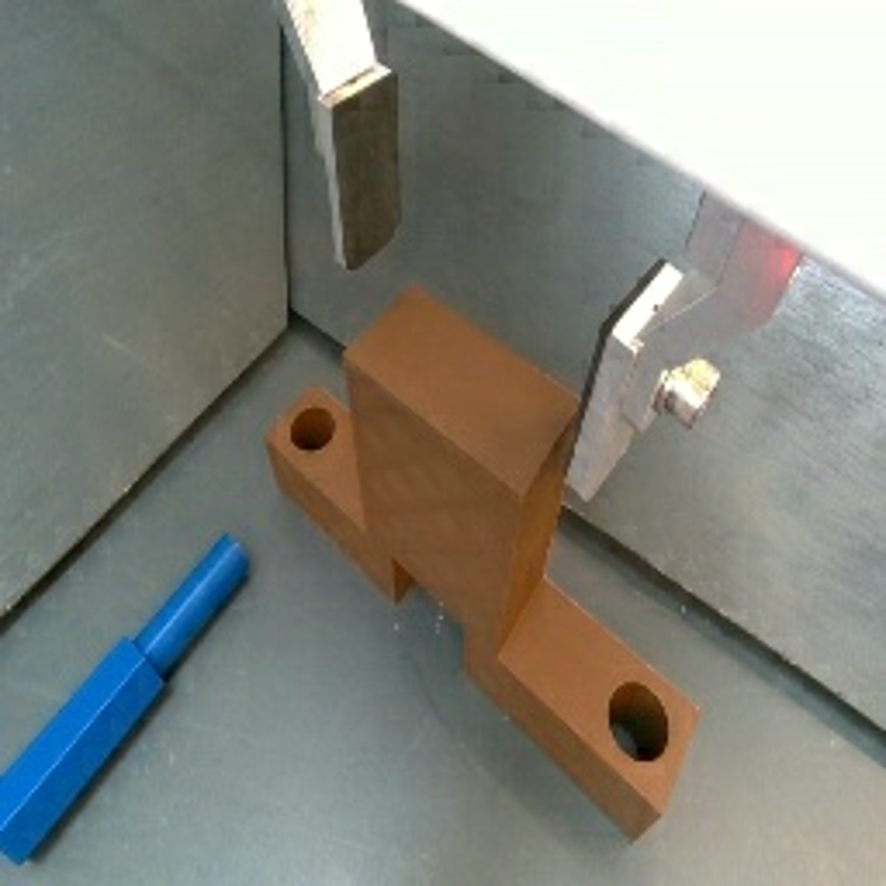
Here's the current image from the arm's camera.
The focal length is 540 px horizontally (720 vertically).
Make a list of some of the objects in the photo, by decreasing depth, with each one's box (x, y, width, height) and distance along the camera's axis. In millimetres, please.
- blue plastic peg: [0, 536, 249, 329], 186 mm
- brown block with holes: [270, 291, 426, 547], 145 mm

